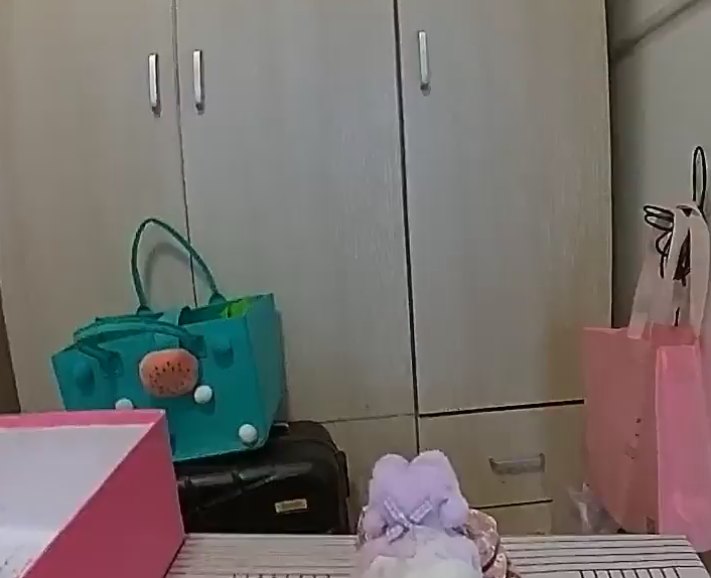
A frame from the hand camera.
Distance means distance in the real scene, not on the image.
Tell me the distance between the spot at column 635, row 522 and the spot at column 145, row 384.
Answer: about 0.694 m
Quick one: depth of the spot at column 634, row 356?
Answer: about 0.985 m
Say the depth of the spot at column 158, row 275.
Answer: about 1.225 m
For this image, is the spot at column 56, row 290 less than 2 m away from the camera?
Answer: yes
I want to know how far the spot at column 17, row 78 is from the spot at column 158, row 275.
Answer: about 0.438 m
